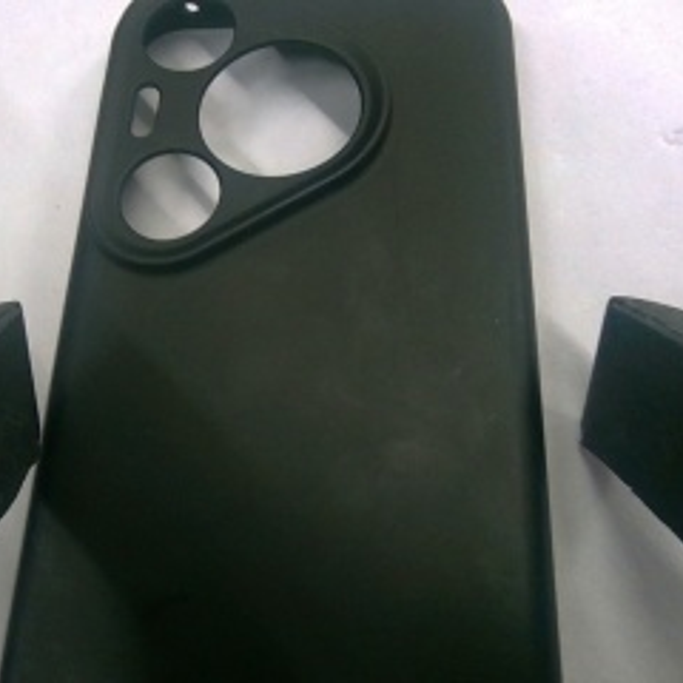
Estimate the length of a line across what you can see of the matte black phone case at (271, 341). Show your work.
True size ≈ 7.4 cm
Opposite edges: (61, 341), (533, 341)
Size in pixels = 533 - 61 = 472 px
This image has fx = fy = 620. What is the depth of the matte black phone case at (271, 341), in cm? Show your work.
Depth = focal length × true size / size in pixels = 620 × 7.4 / 472 = 9.7 cm
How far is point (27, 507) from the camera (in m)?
0.094
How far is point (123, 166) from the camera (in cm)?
10.8
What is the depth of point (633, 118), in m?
0.114
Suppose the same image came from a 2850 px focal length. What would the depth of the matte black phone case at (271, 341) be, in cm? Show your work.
Depth = focal length × true size / size in pixels = 2850 × 7.4 / 472 = 44.7 cm
